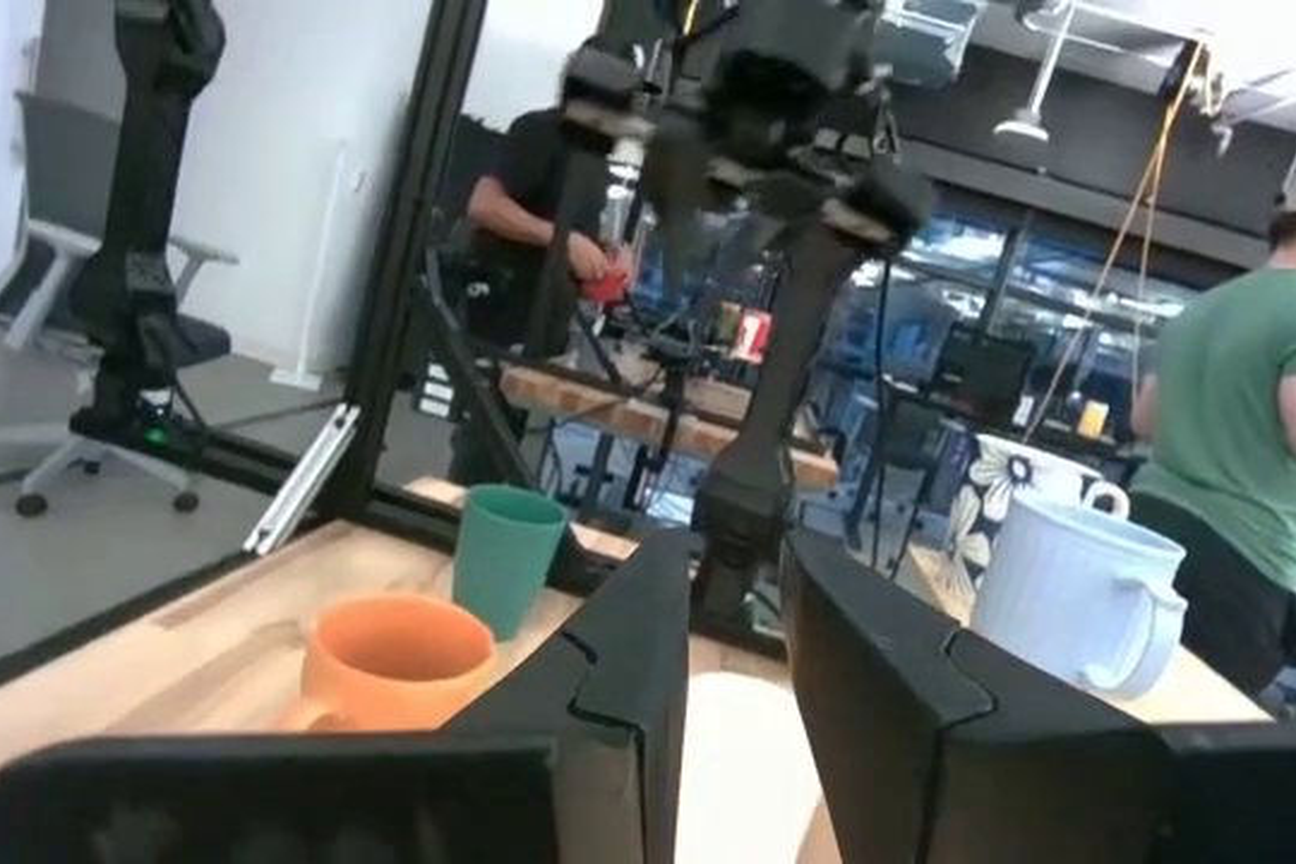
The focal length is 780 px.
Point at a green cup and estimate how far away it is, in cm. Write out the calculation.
Pixel: (493, 560)
Edge pixels: (458, 546), (546, 576)
Apparent size = sqrt((546 - 458)^2 + (576 - 546)^2) = 93 px
True size: about 6.9 cm
Depth = focal length * true size / apparent size = 780 * 6.9 / 93 = 57.9 cm
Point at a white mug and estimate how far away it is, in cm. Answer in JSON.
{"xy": [1078, 603], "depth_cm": 37.6}
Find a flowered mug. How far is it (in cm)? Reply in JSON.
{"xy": [1009, 466], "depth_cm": 49.6}
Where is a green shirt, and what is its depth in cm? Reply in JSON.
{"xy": [1249, 502], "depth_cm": 130.2}
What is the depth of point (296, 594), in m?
0.57
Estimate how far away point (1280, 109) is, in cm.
403.1
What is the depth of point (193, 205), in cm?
359.2
